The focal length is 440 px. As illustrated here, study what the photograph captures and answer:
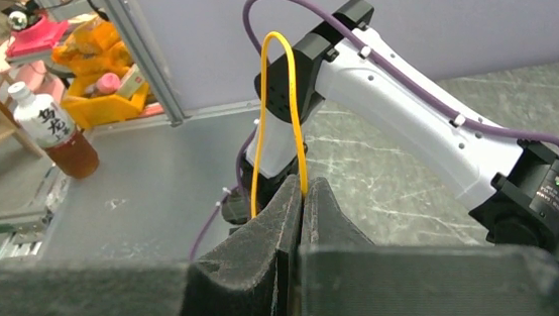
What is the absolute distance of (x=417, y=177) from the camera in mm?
748

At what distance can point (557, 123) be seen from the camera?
742 mm

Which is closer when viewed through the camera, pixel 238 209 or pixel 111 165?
pixel 238 209

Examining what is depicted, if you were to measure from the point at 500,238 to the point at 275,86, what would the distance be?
242 millimetres

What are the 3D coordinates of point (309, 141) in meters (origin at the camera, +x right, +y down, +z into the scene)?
(0.061, -0.033, 0.879)

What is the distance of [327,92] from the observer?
39.3 cm

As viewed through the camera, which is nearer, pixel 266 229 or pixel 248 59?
pixel 266 229

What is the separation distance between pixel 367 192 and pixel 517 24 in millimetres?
463

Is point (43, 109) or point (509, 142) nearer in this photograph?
point (509, 142)

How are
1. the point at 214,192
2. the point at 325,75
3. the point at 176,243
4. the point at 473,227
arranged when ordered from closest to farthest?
the point at 325,75
the point at 473,227
the point at 176,243
the point at 214,192

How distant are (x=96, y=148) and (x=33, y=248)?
25.2 centimetres

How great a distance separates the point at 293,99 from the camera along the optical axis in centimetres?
33.6

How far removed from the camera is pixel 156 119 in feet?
3.444

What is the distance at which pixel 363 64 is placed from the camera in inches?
14.46

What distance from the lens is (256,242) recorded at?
89 mm

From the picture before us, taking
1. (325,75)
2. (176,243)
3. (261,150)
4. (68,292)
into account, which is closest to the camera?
(68,292)

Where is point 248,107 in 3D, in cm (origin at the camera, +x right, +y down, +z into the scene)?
(-6.7, -11.5, 99.5)

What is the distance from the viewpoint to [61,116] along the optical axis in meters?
0.882

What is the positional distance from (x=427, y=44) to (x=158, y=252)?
65.1cm

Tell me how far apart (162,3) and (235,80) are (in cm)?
21.6

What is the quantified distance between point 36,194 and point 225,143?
40.3 cm

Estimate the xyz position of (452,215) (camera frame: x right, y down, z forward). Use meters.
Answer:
(0.277, 0.092, 0.681)

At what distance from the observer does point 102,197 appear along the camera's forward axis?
917 mm
